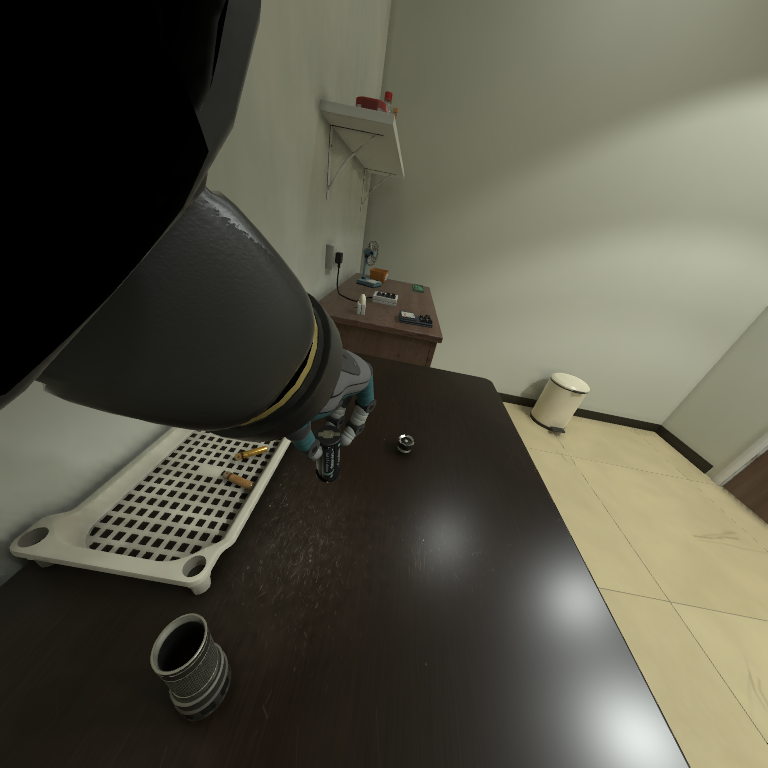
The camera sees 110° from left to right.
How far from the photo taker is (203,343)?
0.206 feet

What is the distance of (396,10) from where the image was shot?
125.8 cm

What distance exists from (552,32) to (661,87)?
59.4cm

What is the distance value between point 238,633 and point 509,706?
245 mm

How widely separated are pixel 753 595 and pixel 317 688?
2.00m

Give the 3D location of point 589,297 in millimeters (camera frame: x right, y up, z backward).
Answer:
(1363, 574, -1785)

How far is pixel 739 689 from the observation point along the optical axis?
0.87 metres

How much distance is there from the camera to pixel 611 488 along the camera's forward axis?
1572 mm

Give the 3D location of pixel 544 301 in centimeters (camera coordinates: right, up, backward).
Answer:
(108.8, 55.9, -182.4)

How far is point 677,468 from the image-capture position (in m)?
1.85

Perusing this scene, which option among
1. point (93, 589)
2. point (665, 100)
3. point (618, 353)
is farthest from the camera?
point (618, 353)

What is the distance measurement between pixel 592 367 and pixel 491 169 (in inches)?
60.40

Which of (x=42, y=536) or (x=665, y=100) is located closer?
(x=42, y=536)

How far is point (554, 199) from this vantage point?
1548 mm

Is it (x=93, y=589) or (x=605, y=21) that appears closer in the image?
(x=93, y=589)

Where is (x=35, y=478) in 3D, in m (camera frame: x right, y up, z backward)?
(-0.333, -0.090, -0.257)

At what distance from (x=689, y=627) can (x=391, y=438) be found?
1.48 metres

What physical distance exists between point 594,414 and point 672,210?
141.3 cm

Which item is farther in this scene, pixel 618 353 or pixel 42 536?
pixel 618 353

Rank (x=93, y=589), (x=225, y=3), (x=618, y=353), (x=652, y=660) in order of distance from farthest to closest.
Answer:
(x=618, y=353)
(x=652, y=660)
(x=93, y=589)
(x=225, y=3)

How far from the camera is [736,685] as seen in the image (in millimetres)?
881

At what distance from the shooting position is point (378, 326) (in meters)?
0.89

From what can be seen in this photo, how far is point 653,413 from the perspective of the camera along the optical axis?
2.16 metres
